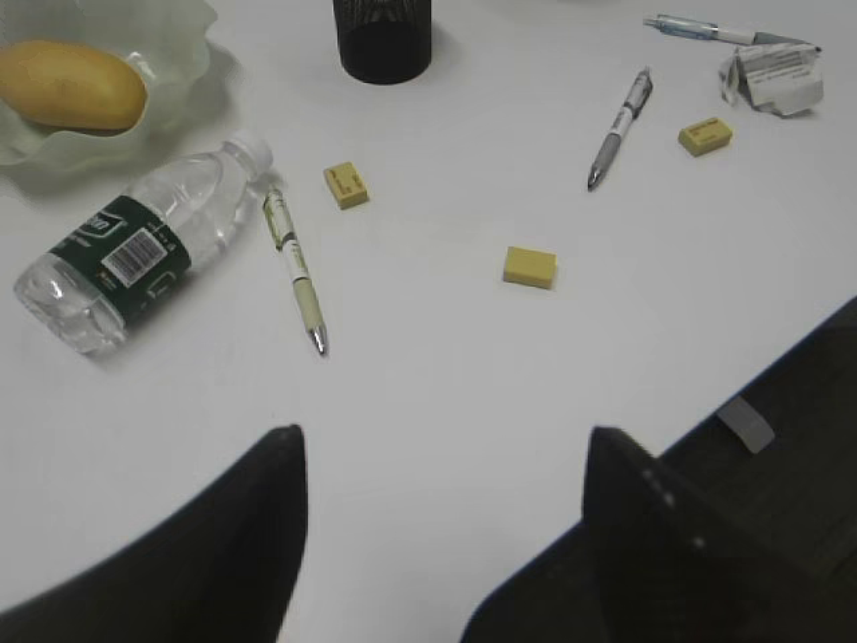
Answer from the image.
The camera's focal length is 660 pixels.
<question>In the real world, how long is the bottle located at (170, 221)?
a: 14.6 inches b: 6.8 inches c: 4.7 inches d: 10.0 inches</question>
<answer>b</answer>
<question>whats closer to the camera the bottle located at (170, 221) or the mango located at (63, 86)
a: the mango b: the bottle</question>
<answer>b</answer>
